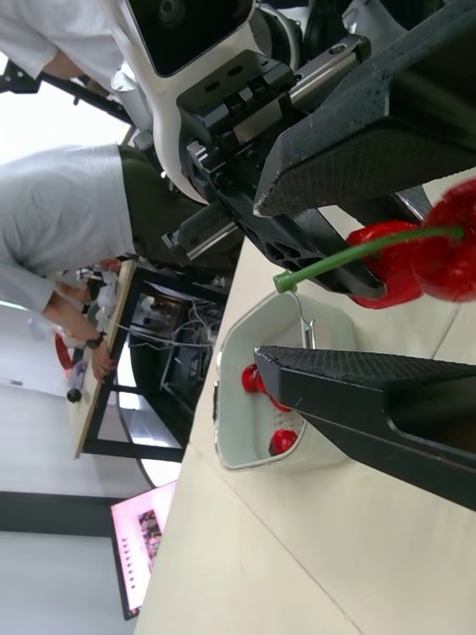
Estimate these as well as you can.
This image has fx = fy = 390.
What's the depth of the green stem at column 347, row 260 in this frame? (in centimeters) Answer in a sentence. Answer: The picture puts the green stem at column 347, row 260 at a depth of 9.8 cm.
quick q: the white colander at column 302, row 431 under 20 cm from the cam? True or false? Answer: False.
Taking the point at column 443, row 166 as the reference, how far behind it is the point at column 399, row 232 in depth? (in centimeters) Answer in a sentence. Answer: The depth offset of the point at column 399, row 232 relative to the point at column 443, row 166 is 2.3 cm.
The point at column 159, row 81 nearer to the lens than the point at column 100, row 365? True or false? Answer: True.
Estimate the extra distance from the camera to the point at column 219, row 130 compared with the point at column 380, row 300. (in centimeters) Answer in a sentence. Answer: Subtracting the depth of the point at column 380, row 300 from that of the point at column 219, row 130 gives 2.7 cm.
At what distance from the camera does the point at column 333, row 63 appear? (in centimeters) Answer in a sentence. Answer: Measured from the camera, the point at column 333, row 63 is 13.3 cm away.
